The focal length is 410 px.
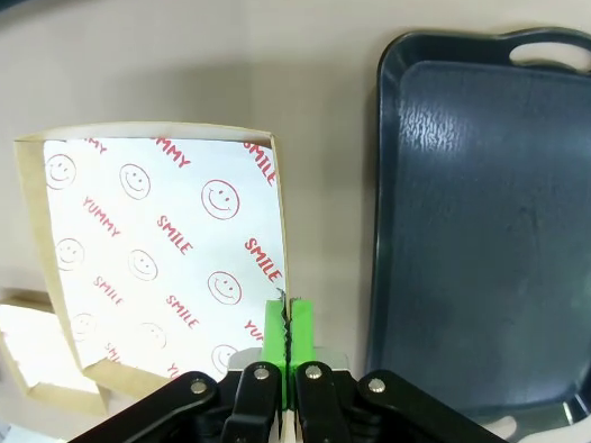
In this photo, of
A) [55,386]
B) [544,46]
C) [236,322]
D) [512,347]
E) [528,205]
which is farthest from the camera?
[55,386]

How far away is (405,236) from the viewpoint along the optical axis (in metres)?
0.31

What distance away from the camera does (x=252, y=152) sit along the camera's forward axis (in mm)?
137

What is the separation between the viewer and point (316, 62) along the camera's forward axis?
0.881 ft

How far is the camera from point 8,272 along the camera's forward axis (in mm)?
359

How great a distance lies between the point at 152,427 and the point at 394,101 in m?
0.25

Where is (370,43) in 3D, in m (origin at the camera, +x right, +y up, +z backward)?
(0.052, 0.123, -0.261)

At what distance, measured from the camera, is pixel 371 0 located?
0.818 ft

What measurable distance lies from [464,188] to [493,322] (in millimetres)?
134

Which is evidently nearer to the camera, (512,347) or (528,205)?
(528,205)

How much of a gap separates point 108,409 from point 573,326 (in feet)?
1.72

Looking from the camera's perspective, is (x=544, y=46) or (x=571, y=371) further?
(x=571, y=371)

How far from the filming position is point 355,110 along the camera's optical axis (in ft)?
0.92

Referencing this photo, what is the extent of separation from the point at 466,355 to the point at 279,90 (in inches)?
11.37

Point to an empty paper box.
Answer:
[152, 245]

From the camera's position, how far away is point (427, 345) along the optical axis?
0.35 meters

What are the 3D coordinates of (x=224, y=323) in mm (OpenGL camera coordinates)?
(-30, -43, -166)

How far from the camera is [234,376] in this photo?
0.342 feet
